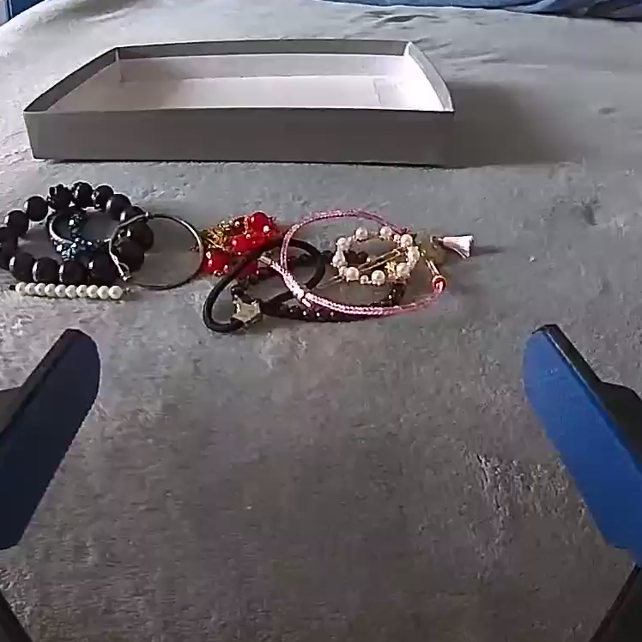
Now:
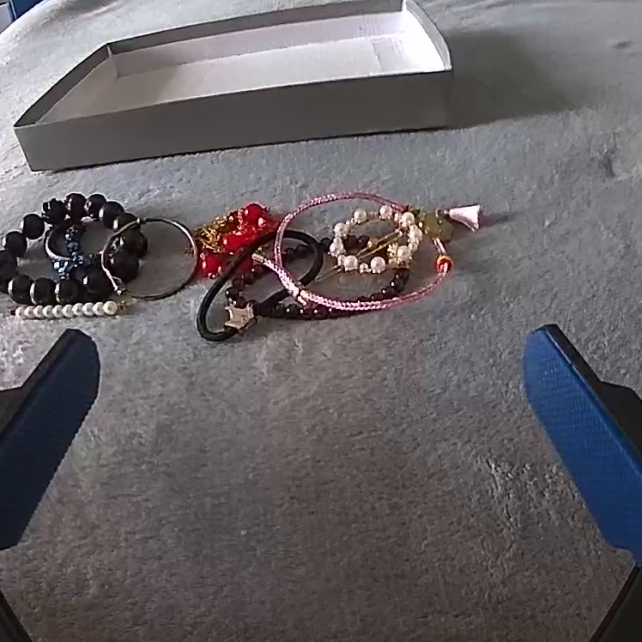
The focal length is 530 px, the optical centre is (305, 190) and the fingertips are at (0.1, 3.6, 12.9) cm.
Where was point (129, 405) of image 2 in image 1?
[134, 384]
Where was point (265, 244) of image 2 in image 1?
[271, 249]
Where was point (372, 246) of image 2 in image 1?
[371, 262]
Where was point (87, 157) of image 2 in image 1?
[92, 151]
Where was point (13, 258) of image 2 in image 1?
[14, 237]
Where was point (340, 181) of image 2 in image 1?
[341, 202]
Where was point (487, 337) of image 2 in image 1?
[477, 350]
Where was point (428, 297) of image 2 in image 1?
[424, 310]
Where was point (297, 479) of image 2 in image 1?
[300, 461]
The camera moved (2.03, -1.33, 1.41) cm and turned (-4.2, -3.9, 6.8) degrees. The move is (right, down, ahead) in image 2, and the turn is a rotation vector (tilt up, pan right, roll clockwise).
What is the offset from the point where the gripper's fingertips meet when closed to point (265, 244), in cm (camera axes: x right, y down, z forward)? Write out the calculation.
Same point in image 1: (271, 249)
Lens distortion: small
With the camera's turn undone = (271, 249) rotated by (4.2, 3.9, -6.8) degrees = (312, 211)
Shift in x = 312 - 265 = 47 px
Pixels from centre = 312 - 305 = 7 px
Depth = (focal length * move right - pixels from centre * move ahead) / shift = (530 * 2.03 - 7 * 1.41) / 47 = (1075.9 - 9.87) / 47 = 1066.03 / 47 = 22.7 cm
Right of the camera = (x - centre x) * depth / focal length = (265 - 305) * 22.7 / 530 = -1.7 cm
Down from the camera = (y - centre y) * depth / focal length = (244 - 190) * 22.7 / 530 = 2.3 cm
Offset = (right, down, depth) - fingertips = (-1.7, 2.3, 22.7) - (0.1, 3.6, 12.9) = (-1.8, -1.3, 9.8) cm
Between the fingers? no
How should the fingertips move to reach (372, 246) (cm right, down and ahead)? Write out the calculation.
Same point in image 1: (371, 262)
Lens distortion: small
With the camera's turn undone = (371, 262) rotated by (4.2, 3.9, -6.8) degrees = (413, 213)
Shift in x = 413 - 372 = 41 px
Pixels from centre = 413 - 305 = 108 px
Depth = (focal length * move right - pixels from centre * move ahead) / shift = (530 * 2.03 - 108 * 1.41) / 41 = (1075.9 - 152.28) / 41 = 923.62 / 41 = 22.5 cm
Right of the camera = (x - centre x) * depth / focal length = (372 - 305) * 22.5 / 530 = 2.8 cm
Down from the camera = (y - centre y) * depth / focal length = (246 - 190) * 22.5 / 530 = 2.4 cm
Offset = (right, down, depth) - fingertips = (2.8, 2.4, 22.5) - (0.1, 3.6, 12.9) = (2.7, -1.2, 9.6) cm
Between the fingers? no
